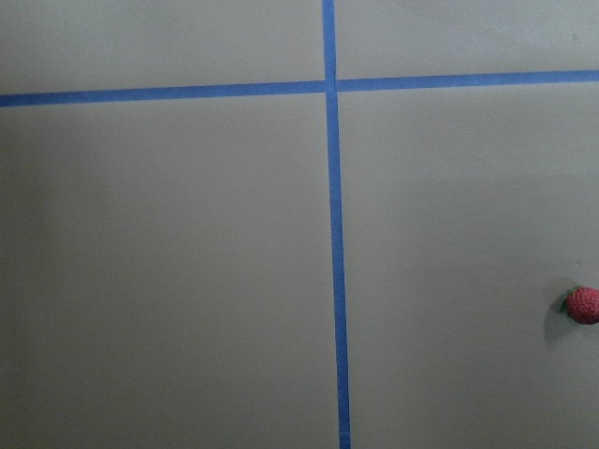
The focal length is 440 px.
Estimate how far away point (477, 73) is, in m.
0.360
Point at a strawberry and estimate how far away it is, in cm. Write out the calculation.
Location: (581, 301)
Endpoints: (580, 286), (580, 323)
Apparent size = 323 − 286 = 37 px
True size ≈ 3.0 cm
Distance = focal length × true size ÷ apparent size = 440 × 3.0 ÷ 37 = 35.7 cm
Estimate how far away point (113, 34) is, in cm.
35.6
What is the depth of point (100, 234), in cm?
36.6
